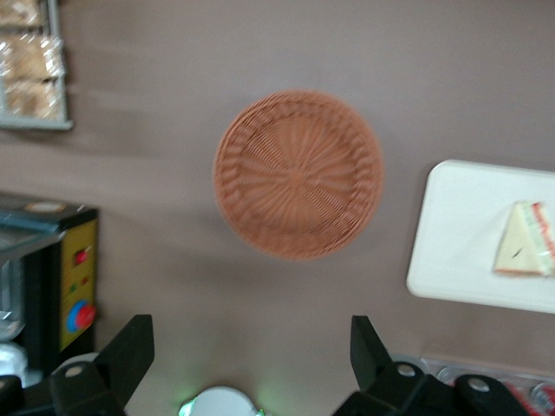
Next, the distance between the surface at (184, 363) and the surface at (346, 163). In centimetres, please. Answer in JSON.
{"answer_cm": 54.6}
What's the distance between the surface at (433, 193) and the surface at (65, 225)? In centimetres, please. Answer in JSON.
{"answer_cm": 65.4}
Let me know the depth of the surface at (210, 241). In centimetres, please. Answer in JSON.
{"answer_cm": 67.1}
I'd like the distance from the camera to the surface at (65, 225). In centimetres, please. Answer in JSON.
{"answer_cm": 56.5}
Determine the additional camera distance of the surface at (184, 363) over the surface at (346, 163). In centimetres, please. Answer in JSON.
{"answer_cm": 11.8}
